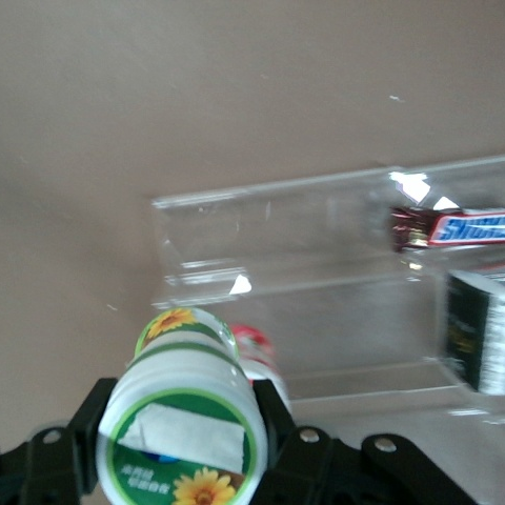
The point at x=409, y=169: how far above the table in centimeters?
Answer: 0.0 centimetres
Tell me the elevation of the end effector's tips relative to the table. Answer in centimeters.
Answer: 26.2 centimetres
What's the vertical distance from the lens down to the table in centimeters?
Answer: 40.4 centimetres
